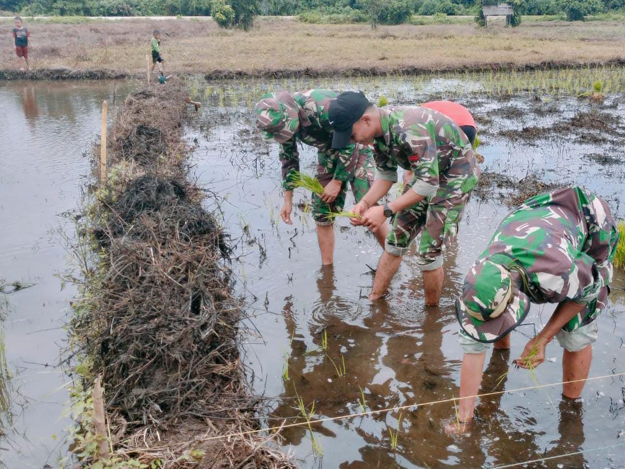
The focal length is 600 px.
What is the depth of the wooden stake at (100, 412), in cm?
253.1
